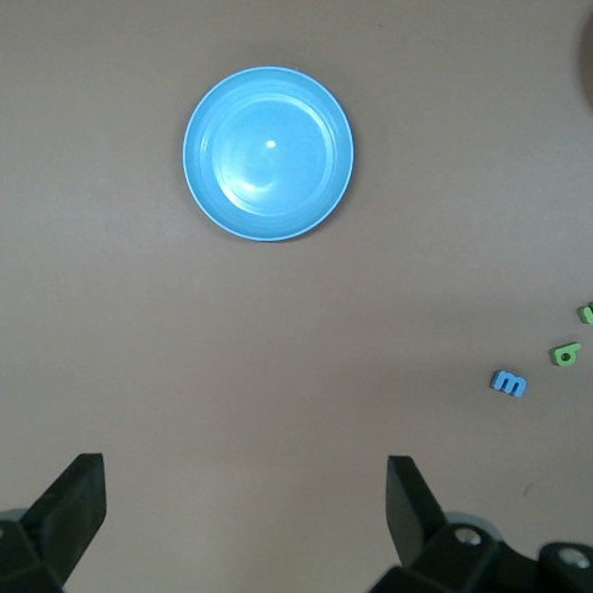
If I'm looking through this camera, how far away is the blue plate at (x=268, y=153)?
57.3 cm

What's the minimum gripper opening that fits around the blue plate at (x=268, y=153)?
20.1 cm

